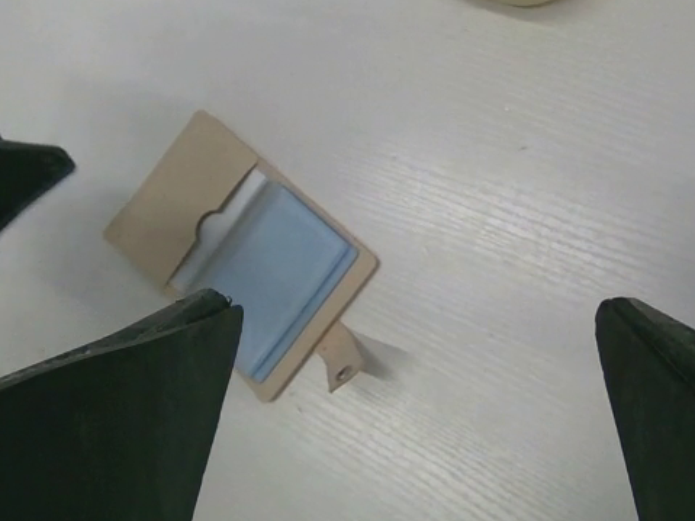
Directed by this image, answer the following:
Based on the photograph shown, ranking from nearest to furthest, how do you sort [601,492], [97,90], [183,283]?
[601,492], [183,283], [97,90]

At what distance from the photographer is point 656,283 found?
0.949 feet

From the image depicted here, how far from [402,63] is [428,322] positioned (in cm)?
15.1

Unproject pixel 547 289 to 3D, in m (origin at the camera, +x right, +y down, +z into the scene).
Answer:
(0.102, 0.015, 0.311)

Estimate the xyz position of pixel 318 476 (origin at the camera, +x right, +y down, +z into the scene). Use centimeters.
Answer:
(-1.4, 11.7, 35.0)

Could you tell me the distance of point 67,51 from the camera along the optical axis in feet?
1.537

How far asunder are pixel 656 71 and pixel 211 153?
26.6 cm

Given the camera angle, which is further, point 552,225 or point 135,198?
point 135,198

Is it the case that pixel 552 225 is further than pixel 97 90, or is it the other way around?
pixel 97 90

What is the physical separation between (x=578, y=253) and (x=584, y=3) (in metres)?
0.137

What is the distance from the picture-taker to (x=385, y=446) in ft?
1.103

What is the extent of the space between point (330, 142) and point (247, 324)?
11.7cm

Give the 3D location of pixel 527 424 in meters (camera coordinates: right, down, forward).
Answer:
(0.090, 0.082, 0.307)

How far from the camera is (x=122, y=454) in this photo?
0.328ft

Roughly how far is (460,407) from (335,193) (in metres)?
0.139

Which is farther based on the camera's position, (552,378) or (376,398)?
(376,398)

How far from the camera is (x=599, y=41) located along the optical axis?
0.314m

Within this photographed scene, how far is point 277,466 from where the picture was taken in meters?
0.360

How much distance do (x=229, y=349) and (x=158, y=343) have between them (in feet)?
0.128

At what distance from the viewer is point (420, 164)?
1.138ft

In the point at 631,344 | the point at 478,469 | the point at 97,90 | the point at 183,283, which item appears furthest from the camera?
the point at 97,90

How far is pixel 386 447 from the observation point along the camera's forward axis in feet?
1.101

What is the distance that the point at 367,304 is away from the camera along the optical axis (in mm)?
350
